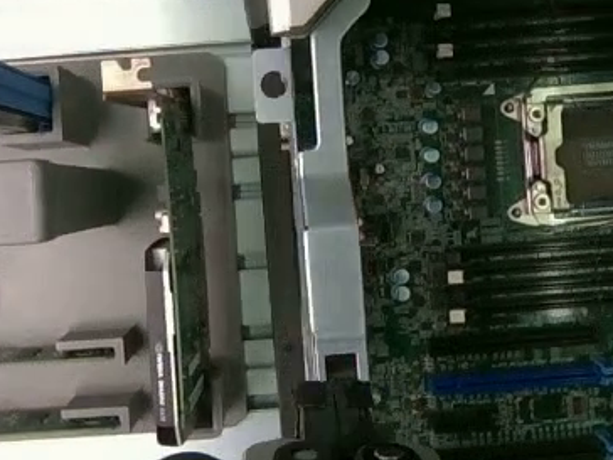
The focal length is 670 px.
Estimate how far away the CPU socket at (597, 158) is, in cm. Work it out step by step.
True size: about 7.3 cm
Endpoints: (593, 85), (602, 223)
Apparent size = sqrt((602 - 593)^2 + (223 - 85)^2) = 138 px
Depth = focal length * true size / apparent size = 670 * 7.3 / 138 = 35.4 cm
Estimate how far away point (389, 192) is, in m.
0.352
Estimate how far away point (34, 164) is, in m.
0.226
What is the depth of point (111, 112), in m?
0.362
